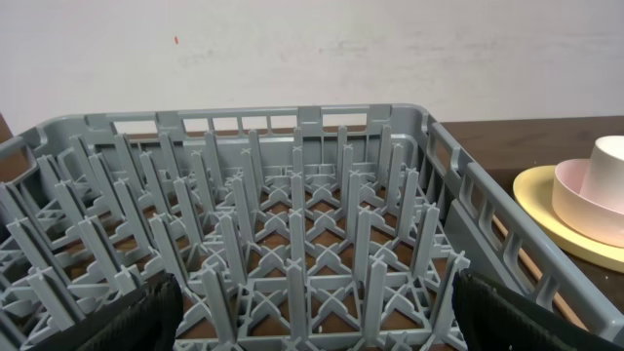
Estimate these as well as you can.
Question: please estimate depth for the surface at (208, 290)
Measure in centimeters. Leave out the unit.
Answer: 20.5

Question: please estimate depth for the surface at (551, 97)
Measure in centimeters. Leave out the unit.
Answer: 59.4

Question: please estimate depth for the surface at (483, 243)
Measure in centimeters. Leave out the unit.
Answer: 25.9

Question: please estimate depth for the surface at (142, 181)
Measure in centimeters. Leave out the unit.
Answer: 42.4

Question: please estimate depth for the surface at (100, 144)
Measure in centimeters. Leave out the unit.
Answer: 43.6

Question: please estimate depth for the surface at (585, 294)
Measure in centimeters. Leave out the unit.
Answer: 16.6

